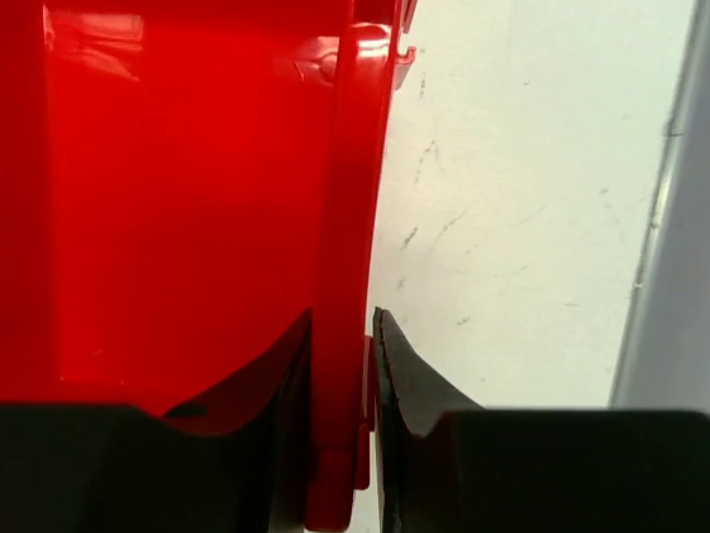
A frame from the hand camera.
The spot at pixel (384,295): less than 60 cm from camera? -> yes
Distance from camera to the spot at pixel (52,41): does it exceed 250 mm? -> no
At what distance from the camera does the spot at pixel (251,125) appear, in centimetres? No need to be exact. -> approx. 19 cm
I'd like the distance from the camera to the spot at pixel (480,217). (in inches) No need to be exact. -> approx. 11 in
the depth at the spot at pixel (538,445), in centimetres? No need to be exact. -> approx. 3 cm
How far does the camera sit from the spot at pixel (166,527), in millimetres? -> approx. 40 mm
